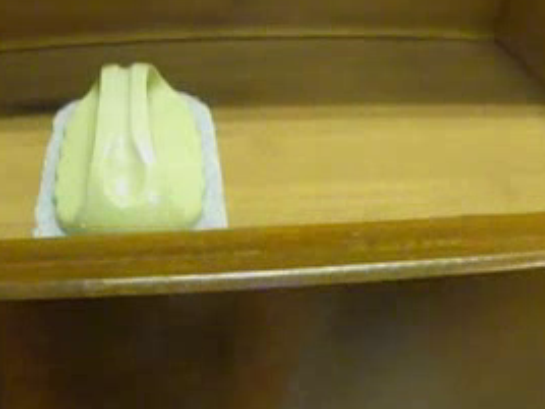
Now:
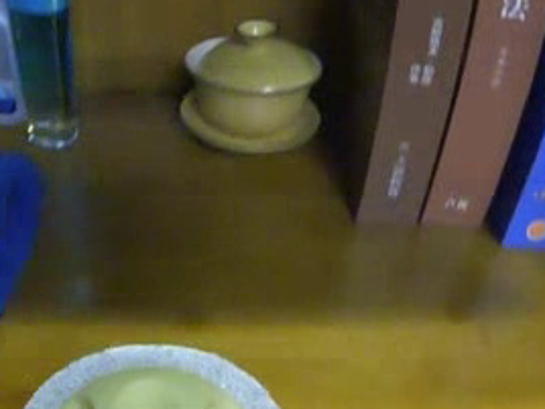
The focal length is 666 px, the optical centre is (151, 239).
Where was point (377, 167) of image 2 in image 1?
out of view
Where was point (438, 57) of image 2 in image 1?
out of view
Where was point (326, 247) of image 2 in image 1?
out of view
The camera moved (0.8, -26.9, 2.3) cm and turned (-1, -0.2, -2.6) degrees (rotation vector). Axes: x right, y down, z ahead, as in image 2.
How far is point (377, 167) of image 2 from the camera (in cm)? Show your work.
Match in image 1: out of view, so can't triangulate
Depth ~ 32.7 cm
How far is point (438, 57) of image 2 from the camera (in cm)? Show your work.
Match in image 1: out of view, so can't triangulate
Depth ~ 27.6 cm
